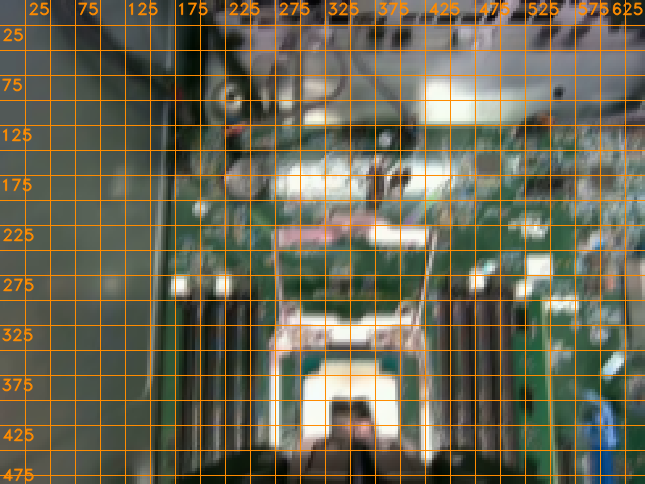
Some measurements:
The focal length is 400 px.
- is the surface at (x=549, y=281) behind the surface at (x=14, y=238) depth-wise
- Yes
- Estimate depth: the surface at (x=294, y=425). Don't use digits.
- One hundred eighty-six millimetres
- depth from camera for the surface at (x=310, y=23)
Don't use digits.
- Two hundred sixteen millimetres
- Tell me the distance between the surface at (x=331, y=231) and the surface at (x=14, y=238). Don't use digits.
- Ninety-five millimetres
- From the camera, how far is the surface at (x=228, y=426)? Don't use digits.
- One hundred eighty-six millimetres
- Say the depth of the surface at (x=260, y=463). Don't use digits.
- Ninety-three millimetres
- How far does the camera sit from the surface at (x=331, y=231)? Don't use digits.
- One hundred forty-six millimetres
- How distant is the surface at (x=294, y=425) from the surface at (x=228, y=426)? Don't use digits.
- Thirty-one millimetres
